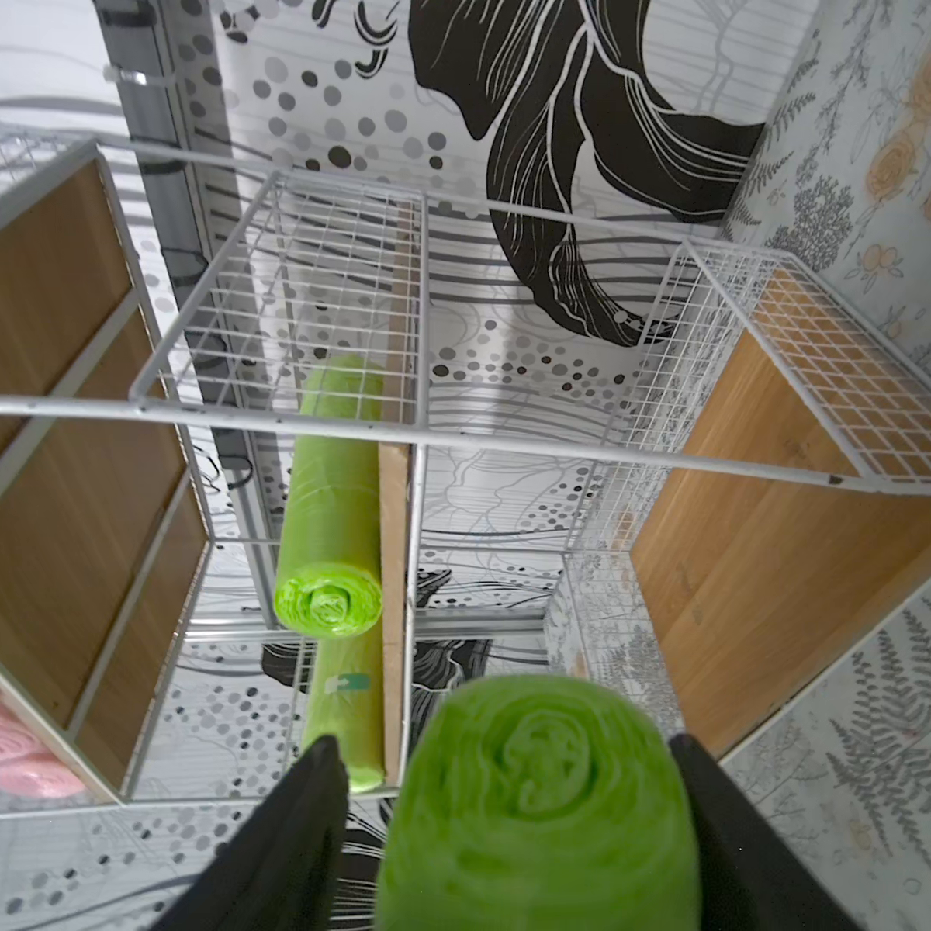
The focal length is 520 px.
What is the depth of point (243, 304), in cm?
46.1
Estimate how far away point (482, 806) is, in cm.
7.3
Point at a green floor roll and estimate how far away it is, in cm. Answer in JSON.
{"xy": [544, 835], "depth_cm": 7.0}
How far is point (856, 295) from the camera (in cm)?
29.0
